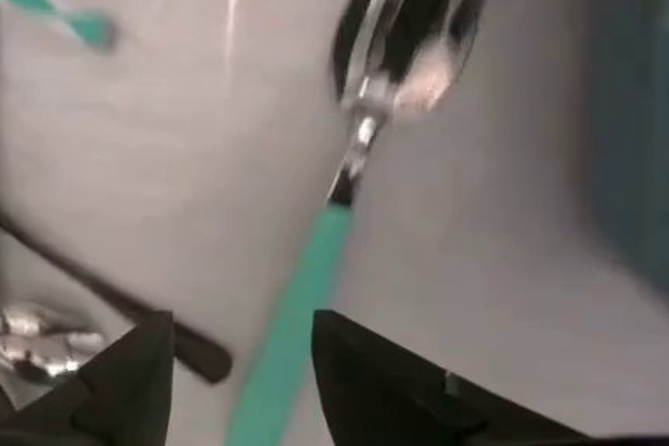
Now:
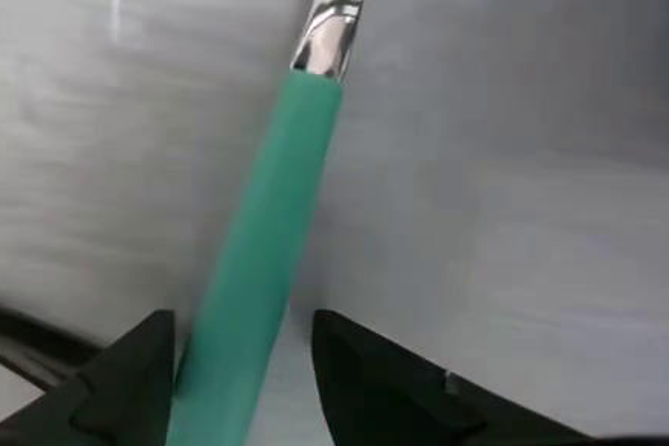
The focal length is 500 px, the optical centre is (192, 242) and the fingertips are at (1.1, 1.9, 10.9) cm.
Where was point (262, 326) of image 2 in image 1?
[299, 334]
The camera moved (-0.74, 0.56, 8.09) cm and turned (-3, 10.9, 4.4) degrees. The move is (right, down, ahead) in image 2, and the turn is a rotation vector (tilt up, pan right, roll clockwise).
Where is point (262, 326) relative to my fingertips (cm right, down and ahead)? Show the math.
Match in image 1: (299, 334)
Lens distortion: small
Without the rotation = (299, 334) rotated by (3, -10.9, -4.4) degrees = (207, 301)
Parallax in x = 207 - 262 = -55 px
Pixels from centre = 207 - 192 = 15 px
Depth = (focal length * move right - pixels from centre * move ahead) / parallax = (500 * (-0.74) - 15 * 8.09) / (-55) = (-370 - 121.35) / (-55) = -491.35 / (-55) = 8.9 cm
Right of the camera = (x - centre x) * depth / focal length = (262 - 192) * 8.9 / 500 = 1.2 cm
Down from the camera = (y - centre y) * depth / focal length = (326 - 242) * 8.9 / 500 = 1.5 cm
Offset = (right, down, depth) - fingertips = (1.2, 1.5, 8.9) - (1.1, 1.9, 10.9) = (0.1, -0.4, -2.0) cm
Between the fingers? maybe
